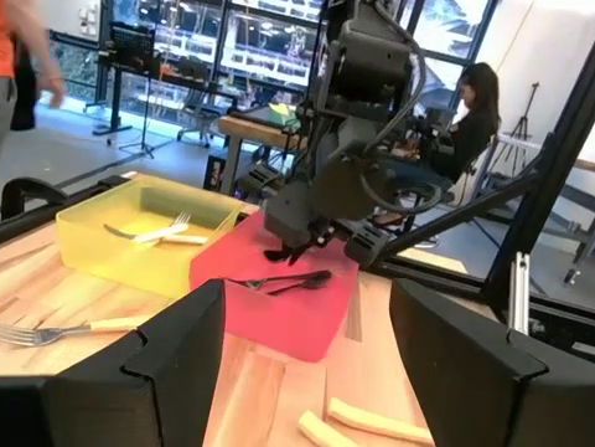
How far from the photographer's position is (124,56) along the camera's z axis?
3.652m

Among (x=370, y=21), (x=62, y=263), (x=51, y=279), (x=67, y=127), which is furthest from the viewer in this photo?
(x=67, y=127)

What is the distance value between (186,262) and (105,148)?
3.651 meters

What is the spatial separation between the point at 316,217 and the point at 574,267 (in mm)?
4033

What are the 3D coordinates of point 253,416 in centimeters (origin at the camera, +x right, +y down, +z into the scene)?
(-4.0, 17.5, 35.8)

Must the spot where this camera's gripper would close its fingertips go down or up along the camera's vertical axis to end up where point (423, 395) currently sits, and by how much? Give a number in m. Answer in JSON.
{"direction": "down", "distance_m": 0.018}

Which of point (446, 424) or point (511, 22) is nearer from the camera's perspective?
point (446, 424)

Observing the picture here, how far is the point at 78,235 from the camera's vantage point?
47.3 centimetres

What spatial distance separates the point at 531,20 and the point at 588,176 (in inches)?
62.50

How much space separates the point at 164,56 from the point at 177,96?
50.5 centimetres

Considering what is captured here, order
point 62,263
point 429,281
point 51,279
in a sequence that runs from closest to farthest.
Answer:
point 51,279 → point 62,263 → point 429,281

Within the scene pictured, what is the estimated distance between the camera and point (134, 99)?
434.4cm

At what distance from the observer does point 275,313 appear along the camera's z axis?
43.6 centimetres

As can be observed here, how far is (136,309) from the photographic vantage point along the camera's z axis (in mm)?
451

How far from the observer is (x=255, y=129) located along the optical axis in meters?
1.949

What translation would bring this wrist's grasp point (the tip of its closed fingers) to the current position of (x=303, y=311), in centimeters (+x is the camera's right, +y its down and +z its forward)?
(0.2, 7.3, 31.8)

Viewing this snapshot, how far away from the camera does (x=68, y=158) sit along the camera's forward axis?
3194 mm

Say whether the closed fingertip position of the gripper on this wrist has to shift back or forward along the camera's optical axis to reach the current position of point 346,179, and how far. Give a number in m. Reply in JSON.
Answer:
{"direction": "forward", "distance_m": 0.228}

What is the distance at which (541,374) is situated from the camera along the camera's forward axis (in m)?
0.060

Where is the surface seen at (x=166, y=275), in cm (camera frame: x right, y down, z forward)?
(-16.1, 6.3, 48.1)

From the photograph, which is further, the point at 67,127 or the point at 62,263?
the point at 67,127

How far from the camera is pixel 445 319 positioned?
0.265ft

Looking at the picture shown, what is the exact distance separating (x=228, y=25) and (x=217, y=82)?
568 mm

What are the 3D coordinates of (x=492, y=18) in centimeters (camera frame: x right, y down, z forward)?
(192.0, -202.9, 408.2)

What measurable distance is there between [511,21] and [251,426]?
4749 millimetres

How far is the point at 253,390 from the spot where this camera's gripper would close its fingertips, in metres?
0.315
